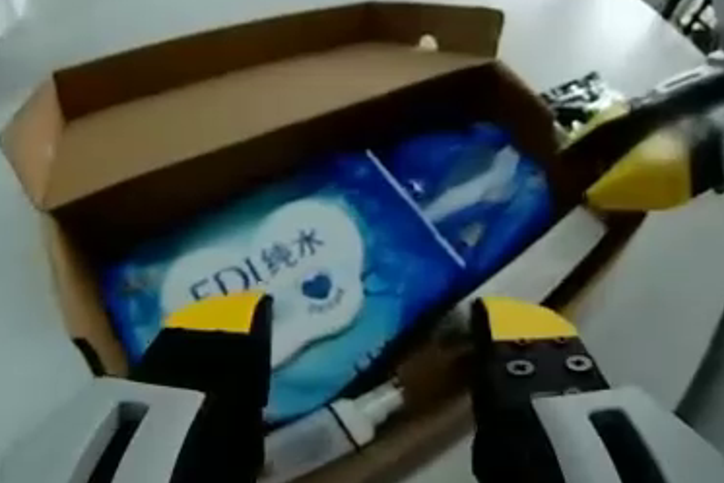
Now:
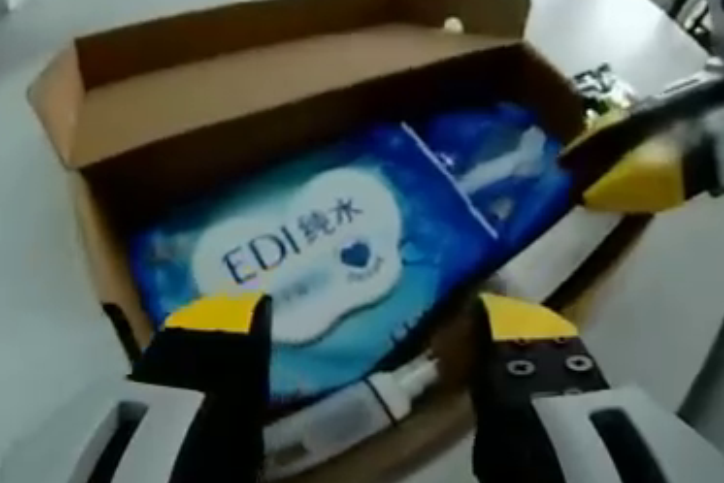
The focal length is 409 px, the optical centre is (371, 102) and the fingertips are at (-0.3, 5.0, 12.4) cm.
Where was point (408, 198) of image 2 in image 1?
[372, 228]
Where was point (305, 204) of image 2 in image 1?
[269, 236]
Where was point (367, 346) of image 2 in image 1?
[330, 375]
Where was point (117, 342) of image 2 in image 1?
[89, 372]
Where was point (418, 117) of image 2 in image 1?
[387, 143]
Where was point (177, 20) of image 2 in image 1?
[155, 49]
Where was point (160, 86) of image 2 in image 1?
[134, 118]
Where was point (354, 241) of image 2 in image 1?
[315, 273]
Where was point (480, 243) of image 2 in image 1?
[446, 271]
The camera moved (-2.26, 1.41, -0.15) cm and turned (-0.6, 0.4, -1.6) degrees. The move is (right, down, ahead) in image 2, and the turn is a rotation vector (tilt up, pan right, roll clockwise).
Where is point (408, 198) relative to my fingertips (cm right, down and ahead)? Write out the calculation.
In image 1: (372, 228)
Lens distortion: small
With the camera's turn undone = (372, 228) rotated by (0.6, -0.4, 1.6) degrees = (366, 223)
Shift in x = 366 − 408 = -42 px
Pixels from centre = 366 − 371 = -5 px
Depth = (focal length × move right − pixels from centre × move ahead) / shift = (409 × (-2.26) − (-5) × (-0.15)) / (-42) = (-924.34 − 0.75) / (-42) = -925.09 / (-42) = 22.0 cm
Right of the camera = (x − centre x) × depth / focal length = (408 − 371) × 22.0 / 409 = 2.0 cm
Down from the camera = (y − centre y) × depth / focal length = (198 − 102) × 22.0 / 409 = 5.2 cm
Offset = (right, down, depth) − fingertips = (2.0, 5.2, 22.0) − (-0.3, 5.0, 12.4) = (2.3, 0.2, 9.6) cm
Would the fingertips close on that exact spot? no
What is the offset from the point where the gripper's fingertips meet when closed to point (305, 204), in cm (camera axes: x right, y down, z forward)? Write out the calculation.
In image 1: (269, 236)
Lens distortion: too large to triangulate
Depth by eye ≈ 20.2 cm
Right of the camera ≈ -3.3 cm
Down from the camera ≈ 5.2 cm
Offset = (right, down, depth) − fingertips = (-3.3, 5.2, 20.2) − (-0.3, 5.0, 12.4) = (-3.0, 0.2, 7.8) cm
Would the fingertips close on that exact spot? no
